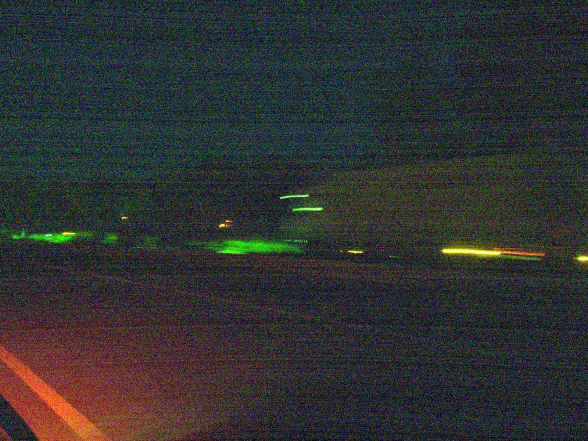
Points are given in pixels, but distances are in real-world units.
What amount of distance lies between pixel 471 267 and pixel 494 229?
25.7ft

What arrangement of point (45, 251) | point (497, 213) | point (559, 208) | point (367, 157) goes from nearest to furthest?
point (559, 208) < point (497, 213) < point (45, 251) < point (367, 157)

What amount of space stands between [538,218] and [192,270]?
1028 cm

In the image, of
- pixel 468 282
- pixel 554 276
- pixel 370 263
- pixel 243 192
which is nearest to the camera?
pixel 554 276

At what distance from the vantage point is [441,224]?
13.1 meters

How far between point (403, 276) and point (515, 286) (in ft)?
5.16

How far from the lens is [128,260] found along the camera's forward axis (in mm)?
14312

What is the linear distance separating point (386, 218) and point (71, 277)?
10994mm

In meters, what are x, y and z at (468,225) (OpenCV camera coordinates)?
(5.92, 0.17, 12.57)

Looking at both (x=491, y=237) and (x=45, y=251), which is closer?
(x=491, y=237)

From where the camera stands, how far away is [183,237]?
1115 centimetres

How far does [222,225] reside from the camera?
10541 mm

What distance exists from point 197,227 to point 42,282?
4.32 metres

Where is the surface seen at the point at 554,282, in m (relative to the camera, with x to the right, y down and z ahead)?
(3.28, 0.76, 4.69)

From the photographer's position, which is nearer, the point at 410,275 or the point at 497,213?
the point at 410,275

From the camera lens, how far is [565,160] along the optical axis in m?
10.9

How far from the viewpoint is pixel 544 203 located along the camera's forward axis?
11.2 meters

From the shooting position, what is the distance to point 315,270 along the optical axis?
7.10 m

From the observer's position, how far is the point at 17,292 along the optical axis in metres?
8.28

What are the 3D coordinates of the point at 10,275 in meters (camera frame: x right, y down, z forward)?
(-8.97, 1.68, 11.41)

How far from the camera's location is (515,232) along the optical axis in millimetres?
11685

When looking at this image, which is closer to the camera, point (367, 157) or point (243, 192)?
point (367, 157)

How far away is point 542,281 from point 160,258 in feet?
29.1
